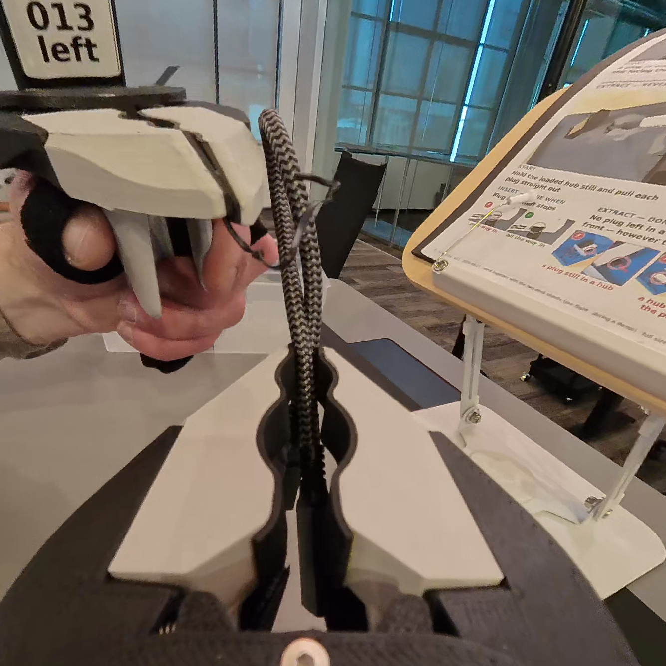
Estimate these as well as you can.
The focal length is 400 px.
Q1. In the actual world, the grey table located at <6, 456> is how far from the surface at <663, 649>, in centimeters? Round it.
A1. 51 cm

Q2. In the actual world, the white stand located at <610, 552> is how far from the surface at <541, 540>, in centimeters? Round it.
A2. 34 cm

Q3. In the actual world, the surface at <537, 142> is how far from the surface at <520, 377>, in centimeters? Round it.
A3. 211 cm

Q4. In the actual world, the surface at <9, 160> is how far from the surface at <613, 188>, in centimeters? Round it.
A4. 36 cm

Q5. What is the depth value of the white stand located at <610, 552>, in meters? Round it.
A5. 0.31 m

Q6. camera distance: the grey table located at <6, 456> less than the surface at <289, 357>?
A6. No

